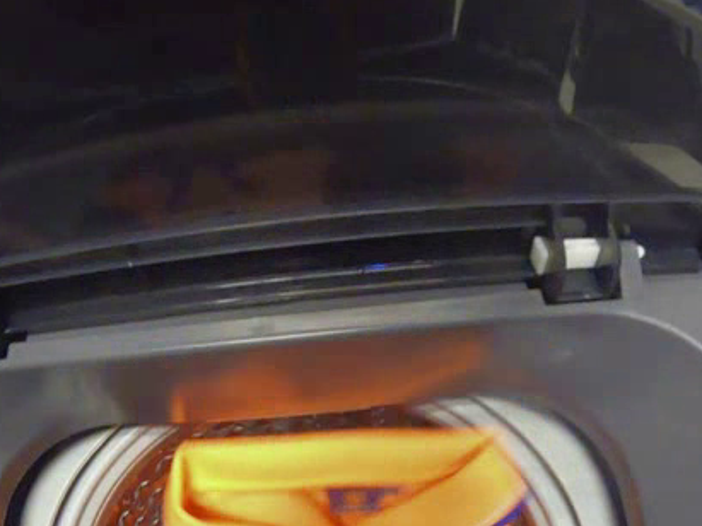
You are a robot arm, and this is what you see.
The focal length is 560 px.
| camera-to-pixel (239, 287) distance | 18.3 cm |
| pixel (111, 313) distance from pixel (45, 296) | 2.8 cm |
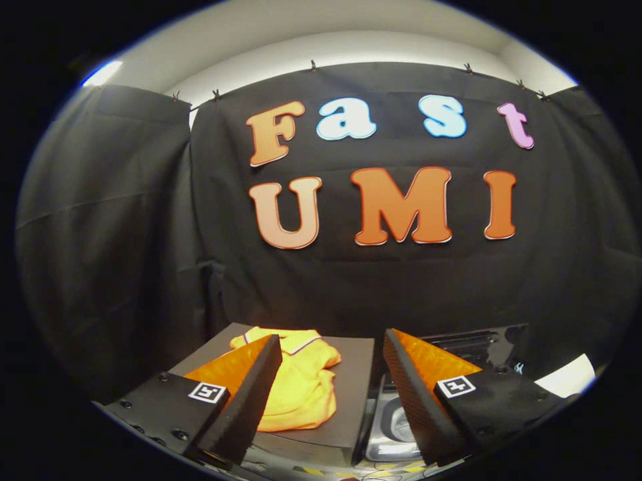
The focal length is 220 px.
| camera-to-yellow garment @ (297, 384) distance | 28.4 cm |
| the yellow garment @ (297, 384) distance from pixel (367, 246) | 65.1 cm |
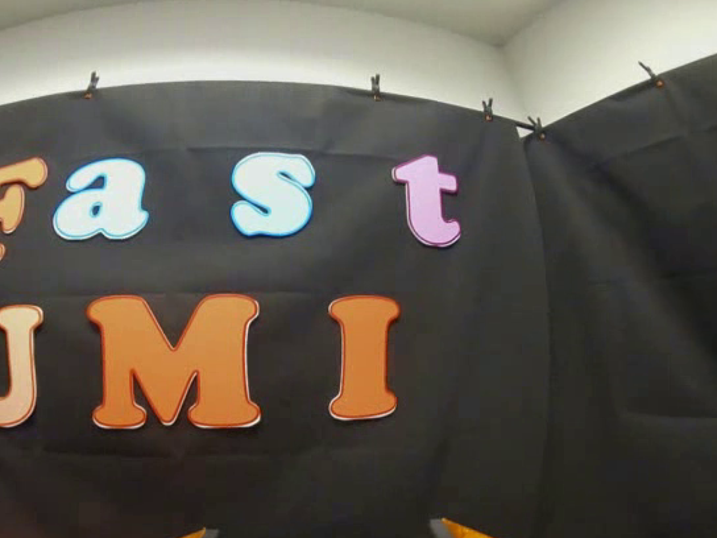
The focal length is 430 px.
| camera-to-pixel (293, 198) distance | 103.1 cm |
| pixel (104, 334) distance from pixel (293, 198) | 56.4 cm |
